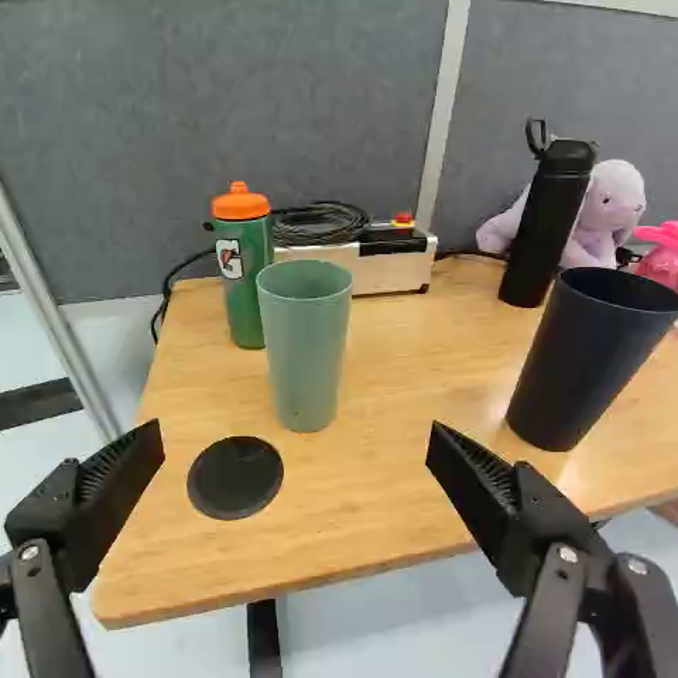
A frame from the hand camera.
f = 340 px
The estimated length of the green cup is 181 mm.
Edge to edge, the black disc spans 92 mm.
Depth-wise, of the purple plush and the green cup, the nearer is the green cup.
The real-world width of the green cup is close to 72 mm.
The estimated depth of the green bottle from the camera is 400 mm.
